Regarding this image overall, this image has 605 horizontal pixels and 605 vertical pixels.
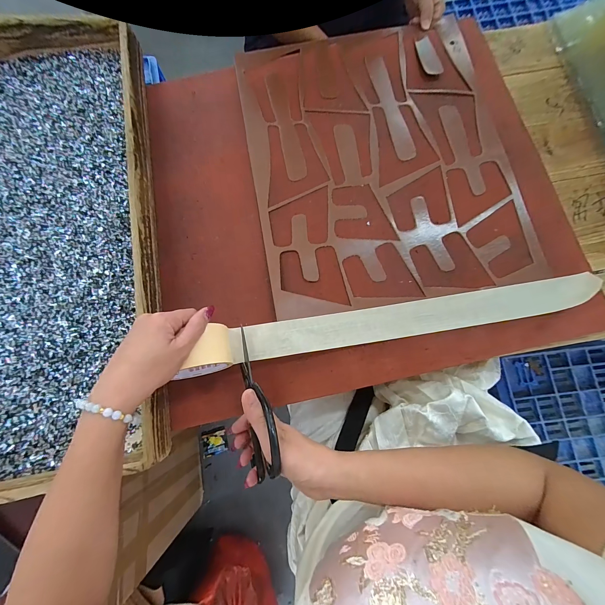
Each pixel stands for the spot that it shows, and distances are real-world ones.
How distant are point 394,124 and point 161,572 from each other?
3.943 feet

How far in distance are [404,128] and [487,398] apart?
453 millimetres

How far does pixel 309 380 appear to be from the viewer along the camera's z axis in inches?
15.66

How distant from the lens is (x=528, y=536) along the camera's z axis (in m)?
0.193

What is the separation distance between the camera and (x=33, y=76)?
18.96 inches

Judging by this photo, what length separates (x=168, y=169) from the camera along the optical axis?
1.517ft

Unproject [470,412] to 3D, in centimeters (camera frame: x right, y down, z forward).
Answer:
(24.3, 15.9, 39.8)

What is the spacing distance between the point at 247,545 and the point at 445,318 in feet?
3.124

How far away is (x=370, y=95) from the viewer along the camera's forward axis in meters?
0.479

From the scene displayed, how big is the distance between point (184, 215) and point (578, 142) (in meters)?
0.649

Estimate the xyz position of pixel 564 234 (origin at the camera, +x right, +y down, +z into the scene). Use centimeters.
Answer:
(40.2, -10.4, 42.4)

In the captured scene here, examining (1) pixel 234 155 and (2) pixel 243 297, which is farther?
(1) pixel 234 155

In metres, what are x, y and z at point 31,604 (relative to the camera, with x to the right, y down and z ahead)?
(-0.220, 0.245, 0.224)

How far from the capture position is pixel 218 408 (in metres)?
0.394

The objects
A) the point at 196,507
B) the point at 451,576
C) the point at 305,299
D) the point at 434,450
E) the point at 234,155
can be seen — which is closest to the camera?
the point at 451,576

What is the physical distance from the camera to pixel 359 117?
0.470m

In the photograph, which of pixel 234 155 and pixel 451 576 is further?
pixel 234 155

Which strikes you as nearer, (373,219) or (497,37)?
(373,219)

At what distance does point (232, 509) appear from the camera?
1.027 m

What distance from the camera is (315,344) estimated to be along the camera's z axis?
1.291 ft

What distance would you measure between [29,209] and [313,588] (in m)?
0.612

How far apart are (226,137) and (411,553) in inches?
22.98

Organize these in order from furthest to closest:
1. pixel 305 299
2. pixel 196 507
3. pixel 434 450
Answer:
pixel 196 507, pixel 305 299, pixel 434 450
